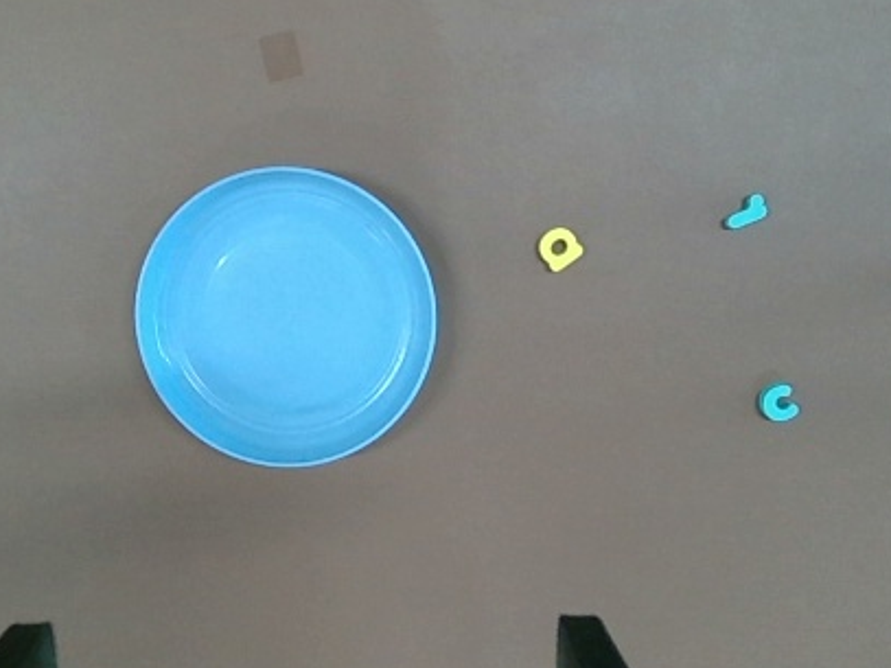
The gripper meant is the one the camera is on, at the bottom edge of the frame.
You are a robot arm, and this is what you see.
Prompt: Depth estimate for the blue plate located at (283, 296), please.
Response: 56.7 centimetres.

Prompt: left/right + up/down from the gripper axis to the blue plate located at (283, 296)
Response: 4.5 centimetres to the left, then 4.1 centimetres up.

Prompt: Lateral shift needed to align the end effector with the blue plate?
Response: 4.5 centimetres to the left.

